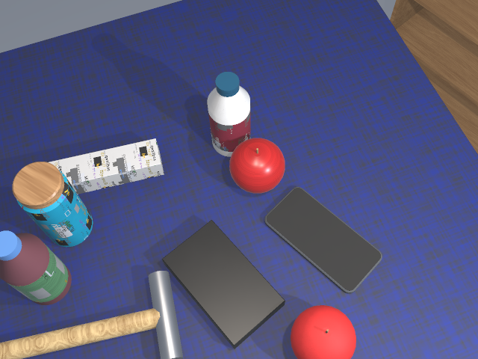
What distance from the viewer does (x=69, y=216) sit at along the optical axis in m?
0.683

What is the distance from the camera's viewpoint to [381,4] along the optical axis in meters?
2.050

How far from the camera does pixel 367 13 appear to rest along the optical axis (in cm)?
92.8

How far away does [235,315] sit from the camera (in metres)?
0.681

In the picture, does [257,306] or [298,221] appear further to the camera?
[298,221]

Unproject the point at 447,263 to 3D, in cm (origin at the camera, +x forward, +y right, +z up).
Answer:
(72.9, 27.5, -11.1)

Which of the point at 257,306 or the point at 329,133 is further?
the point at 329,133

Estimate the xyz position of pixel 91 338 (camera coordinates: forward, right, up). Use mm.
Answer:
(675, -180, -194)

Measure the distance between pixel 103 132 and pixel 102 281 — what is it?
0.760 ft

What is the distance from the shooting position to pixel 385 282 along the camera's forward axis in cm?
72.0

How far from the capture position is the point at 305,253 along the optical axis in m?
0.731

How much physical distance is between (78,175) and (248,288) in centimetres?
28.3

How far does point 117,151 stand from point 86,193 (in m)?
0.076

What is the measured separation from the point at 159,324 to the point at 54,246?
19.3 cm

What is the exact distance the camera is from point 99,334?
67.5 cm

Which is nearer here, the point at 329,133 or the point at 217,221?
the point at 217,221

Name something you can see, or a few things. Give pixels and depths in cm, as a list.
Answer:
- jar (52, 203): 64.1 cm
- box (223, 283): 69.9 cm

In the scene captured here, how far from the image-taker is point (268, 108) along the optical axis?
2.777 ft
